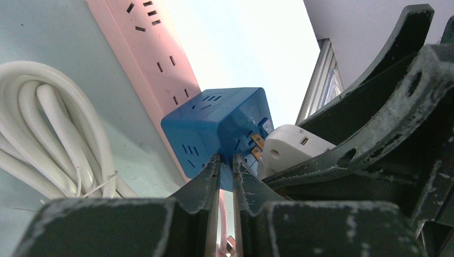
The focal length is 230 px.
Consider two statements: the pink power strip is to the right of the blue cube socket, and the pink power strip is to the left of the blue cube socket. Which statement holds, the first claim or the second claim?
the second claim

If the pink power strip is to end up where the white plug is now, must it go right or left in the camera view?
right

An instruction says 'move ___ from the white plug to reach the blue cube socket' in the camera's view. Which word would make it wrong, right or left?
right

